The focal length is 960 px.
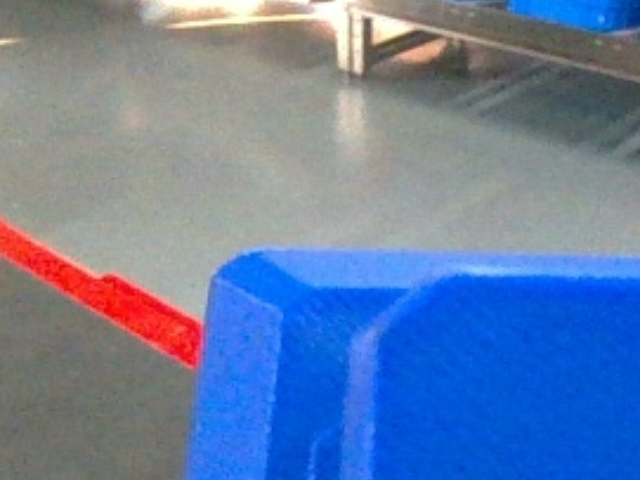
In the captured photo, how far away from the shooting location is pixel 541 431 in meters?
0.062

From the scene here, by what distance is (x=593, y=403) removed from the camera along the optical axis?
0.205ft

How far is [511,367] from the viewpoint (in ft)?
0.207

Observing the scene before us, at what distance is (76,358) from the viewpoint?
601 mm

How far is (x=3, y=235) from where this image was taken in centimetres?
74.8

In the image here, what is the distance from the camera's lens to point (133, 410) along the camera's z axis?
0.550 metres

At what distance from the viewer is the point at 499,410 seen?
0.062 meters

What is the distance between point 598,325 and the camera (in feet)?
0.211

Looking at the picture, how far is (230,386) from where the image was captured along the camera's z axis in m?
0.067
